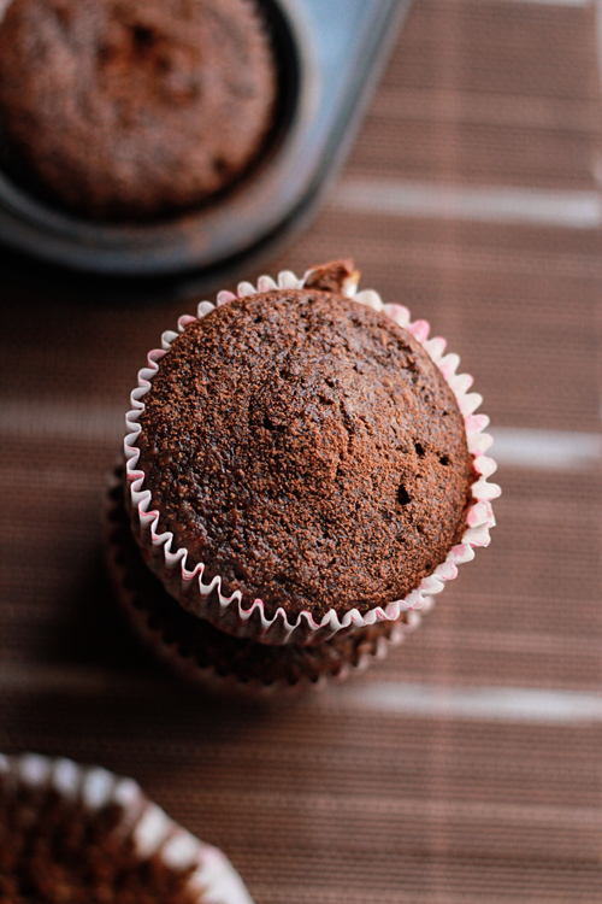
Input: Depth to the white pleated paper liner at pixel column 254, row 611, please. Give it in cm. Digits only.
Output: 22.9
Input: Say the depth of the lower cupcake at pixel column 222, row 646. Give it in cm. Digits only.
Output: 26.3
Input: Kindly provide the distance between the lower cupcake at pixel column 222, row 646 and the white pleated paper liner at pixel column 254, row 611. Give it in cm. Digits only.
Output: 3.6
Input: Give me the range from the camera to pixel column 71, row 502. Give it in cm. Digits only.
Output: 30.0
